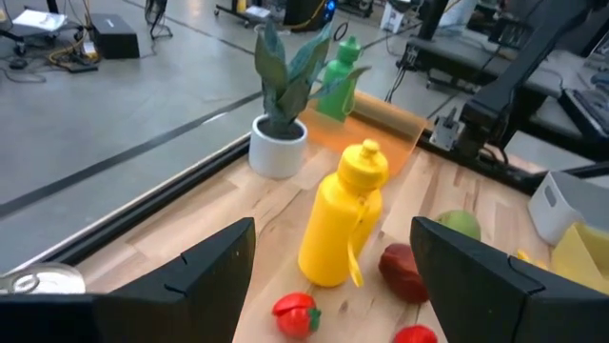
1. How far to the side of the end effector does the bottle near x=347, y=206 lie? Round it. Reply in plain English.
Close to 3 centimetres right.
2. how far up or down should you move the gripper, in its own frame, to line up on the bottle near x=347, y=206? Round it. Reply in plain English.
Go 8 centimetres down.
